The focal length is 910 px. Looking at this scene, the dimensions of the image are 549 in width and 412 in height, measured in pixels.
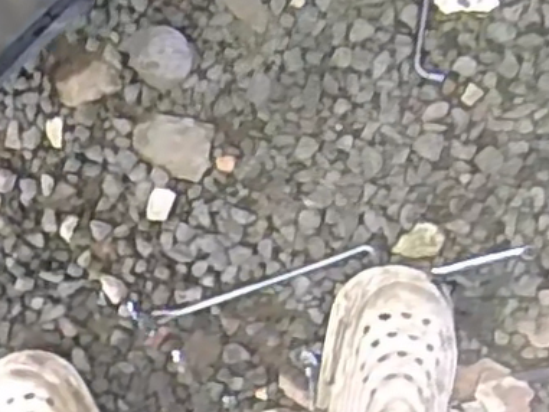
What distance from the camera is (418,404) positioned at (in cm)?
91.0

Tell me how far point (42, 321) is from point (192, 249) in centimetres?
19.4

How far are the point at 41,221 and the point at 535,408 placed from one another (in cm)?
56.8

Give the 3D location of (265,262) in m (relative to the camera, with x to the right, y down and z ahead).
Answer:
(-0.010, 0.061, 0.981)

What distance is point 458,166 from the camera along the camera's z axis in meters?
0.95

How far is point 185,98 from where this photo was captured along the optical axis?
0.97 metres

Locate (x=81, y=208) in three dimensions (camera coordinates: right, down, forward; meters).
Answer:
(-0.213, 0.002, 0.989)

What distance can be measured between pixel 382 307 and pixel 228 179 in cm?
21.4

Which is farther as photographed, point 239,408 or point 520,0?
point 239,408

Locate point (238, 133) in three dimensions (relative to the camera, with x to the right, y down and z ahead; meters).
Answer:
(-0.039, -0.077, 0.964)

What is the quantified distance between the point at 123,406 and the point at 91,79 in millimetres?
369

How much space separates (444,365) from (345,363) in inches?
3.87

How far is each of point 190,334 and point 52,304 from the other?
0.16 m

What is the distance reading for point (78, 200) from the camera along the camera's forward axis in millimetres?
988

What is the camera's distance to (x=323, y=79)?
949 millimetres

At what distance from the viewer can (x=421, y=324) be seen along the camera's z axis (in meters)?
0.90

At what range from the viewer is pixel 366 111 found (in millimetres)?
950

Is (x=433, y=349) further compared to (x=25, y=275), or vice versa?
(x=25, y=275)

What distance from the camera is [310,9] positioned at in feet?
3.06

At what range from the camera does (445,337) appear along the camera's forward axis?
3.045 ft
